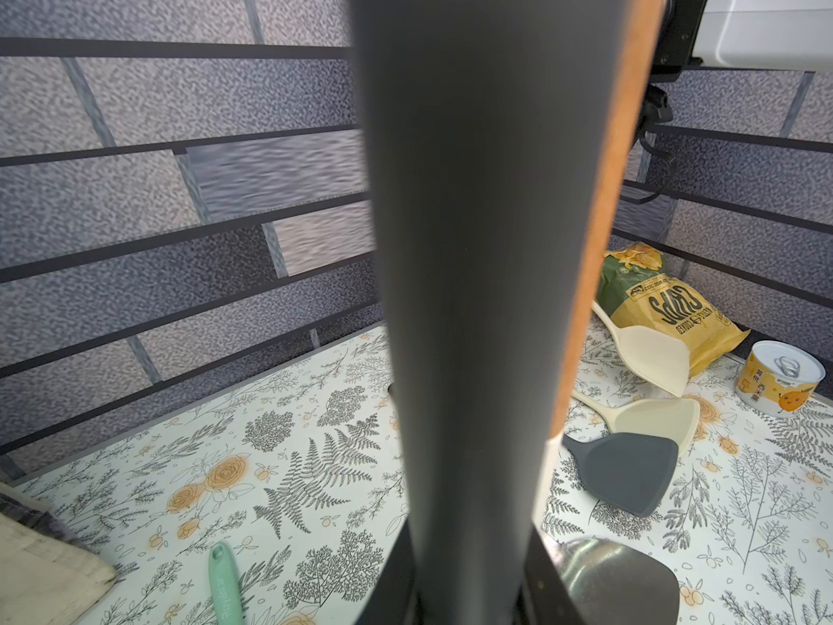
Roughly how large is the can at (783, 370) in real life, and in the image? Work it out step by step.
Actual size: about 9.0 cm
Edge pixels: (763, 412), (795, 347)
Size in pixels = sqrt((795 - 763)^2 + (412 - 347)^2) = 72 px
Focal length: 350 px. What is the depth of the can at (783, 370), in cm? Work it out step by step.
Depth = focal length * actual size / size in pixels = 350 * 9.0 / 72 = 43.8 cm
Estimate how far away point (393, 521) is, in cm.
35.5
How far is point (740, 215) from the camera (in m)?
0.552
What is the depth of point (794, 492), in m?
0.377
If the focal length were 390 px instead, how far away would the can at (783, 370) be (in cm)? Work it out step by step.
Depth = focal length * actual size / size in pixels = 390 * 9.0 / 72 = 48.8 cm
